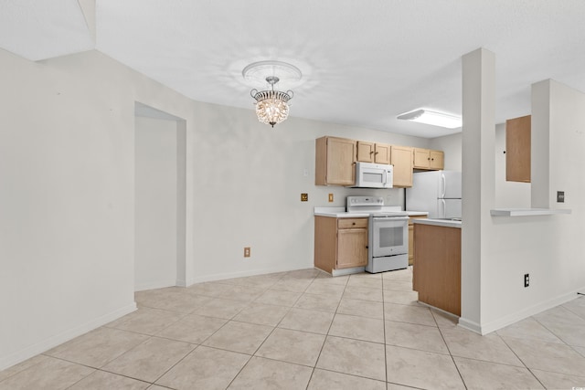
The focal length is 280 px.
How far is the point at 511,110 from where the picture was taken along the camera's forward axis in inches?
146

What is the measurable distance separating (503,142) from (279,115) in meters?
3.82

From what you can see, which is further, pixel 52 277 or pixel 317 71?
pixel 317 71

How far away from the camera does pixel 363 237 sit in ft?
13.3

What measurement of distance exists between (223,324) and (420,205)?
3884 millimetres

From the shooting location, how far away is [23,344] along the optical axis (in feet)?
6.02

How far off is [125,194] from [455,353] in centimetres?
294

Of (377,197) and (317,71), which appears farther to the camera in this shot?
(377,197)

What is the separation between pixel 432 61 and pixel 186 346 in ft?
9.85

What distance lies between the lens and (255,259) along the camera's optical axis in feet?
12.7

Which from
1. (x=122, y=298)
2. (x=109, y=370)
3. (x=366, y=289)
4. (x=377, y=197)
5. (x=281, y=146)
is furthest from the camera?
(x=377, y=197)

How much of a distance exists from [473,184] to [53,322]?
3304 mm

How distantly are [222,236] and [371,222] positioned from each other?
206 centimetres

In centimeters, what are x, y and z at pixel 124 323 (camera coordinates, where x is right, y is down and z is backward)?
(-141, 108, -238)

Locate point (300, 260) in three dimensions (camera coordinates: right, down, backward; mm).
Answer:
(115, 973, -4199)

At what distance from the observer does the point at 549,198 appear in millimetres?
2785

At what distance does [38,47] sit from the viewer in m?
1.74

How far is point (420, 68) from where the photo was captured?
2.59 m

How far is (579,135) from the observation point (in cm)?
310

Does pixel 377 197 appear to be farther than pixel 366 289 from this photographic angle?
Yes

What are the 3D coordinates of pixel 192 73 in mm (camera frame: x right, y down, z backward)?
(-962, -1169, -2730)

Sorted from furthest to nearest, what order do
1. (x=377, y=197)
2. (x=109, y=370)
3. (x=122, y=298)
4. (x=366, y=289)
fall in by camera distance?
(x=377, y=197) → (x=366, y=289) → (x=122, y=298) → (x=109, y=370)

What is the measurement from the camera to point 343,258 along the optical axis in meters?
3.88
